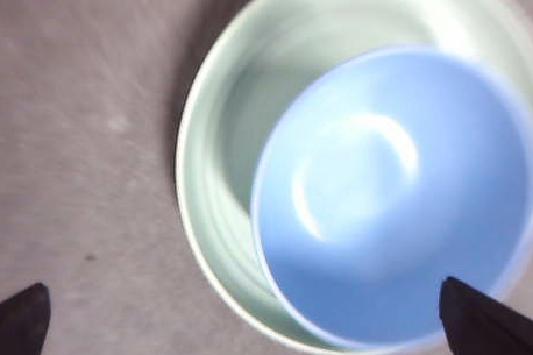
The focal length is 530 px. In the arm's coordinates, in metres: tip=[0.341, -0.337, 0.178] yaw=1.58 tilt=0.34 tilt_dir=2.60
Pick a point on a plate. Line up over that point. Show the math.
Plate: at (251, 87)
Going straight down, the gripper lands at: (200, 209)
Offset right in the image ≈ 0.028 m
Offset up in the image ≈ 0.060 m
Image right, in the arm's axes = (cos(yaw), sin(yaw)) = (cos(1.58), sin(1.58)) = (-0.009, 1.000)
Image up, in the arm's axes = (-sin(yaw), cos(yaw)) = (-1.000, -0.009)
Move = offset right × image right + offset up × image up = 0.028 × (-0.009, 1.000) + 0.060 × (-1.000, -0.009) = (-0.060, 0.027) m
Goal = tip + move = (0.341, -0.337) + (-0.060, 0.027) = (0.281, -0.310) m
Distance to move = √((-0.060)² + 0.027²) = 0.066 m
Lined up before moving (within 0.02 m)? 0.066 ≥ 0.02, so no
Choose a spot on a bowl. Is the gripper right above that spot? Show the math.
Bowl: at (390, 201)
Going straight down, the gripper lands at: (200, 209)
Offset right in the image ≈ 0.103 m
Offset up in the image ≈ -0.001 m
Image right, in the arm's axes = (cos(yaw), sin(yaw)) = (cos(1.58), sin(1.58)) = (-0.009, 1.000)
Image up, in the arm's axes = (-sin(yaw), cos(yaw)) = (-1.000, -0.009)
Move = offset right × image right + offset up × image up = 0.103 × (-0.009, 1.000) + (-0.001) × (-1.000, -0.009) = (0.000, 0.103) m
Goal = tip + move = (0.341, -0.337) + (0.000, 0.103) = (0.341, -0.234) m
Distance to move = √(0.000² + 0.103²) = 0.103 m
Lined up (within 0.02 m)? 0.103 ≥ 0.02, so no
